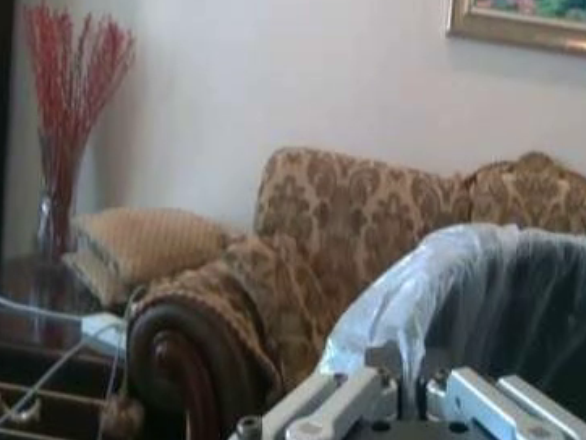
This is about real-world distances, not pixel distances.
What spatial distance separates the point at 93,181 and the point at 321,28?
107.9 centimetres

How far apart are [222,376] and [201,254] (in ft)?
1.878

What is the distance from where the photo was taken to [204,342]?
133.5 cm

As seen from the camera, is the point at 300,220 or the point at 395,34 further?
the point at 395,34

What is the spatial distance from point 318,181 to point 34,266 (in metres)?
1.101

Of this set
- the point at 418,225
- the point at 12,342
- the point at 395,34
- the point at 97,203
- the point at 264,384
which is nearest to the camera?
the point at 264,384

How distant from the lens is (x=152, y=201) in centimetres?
233.1

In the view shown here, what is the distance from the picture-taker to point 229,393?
4.358 ft

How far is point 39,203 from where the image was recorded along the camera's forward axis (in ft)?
7.187

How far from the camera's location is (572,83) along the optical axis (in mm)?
1957

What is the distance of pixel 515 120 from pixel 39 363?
172.6 cm

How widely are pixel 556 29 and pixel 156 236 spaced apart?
1.619 meters

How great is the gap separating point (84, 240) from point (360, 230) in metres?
0.939

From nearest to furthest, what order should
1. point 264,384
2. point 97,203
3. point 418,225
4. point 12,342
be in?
point 264,384 < point 12,342 < point 418,225 < point 97,203

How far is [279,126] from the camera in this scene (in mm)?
2209

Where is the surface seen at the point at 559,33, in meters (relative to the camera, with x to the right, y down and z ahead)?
(1.063, -0.565, 1.954)

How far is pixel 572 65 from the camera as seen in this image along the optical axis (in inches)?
77.07

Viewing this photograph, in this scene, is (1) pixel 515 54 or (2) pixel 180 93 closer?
(1) pixel 515 54

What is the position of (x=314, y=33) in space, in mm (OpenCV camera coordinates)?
(91, -581, 2162)

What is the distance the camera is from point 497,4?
199.7 centimetres

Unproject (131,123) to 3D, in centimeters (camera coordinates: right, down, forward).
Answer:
(-66.5, -30.9, 233.5)

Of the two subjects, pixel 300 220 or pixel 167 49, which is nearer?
pixel 300 220

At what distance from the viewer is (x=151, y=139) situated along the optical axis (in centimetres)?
232.1
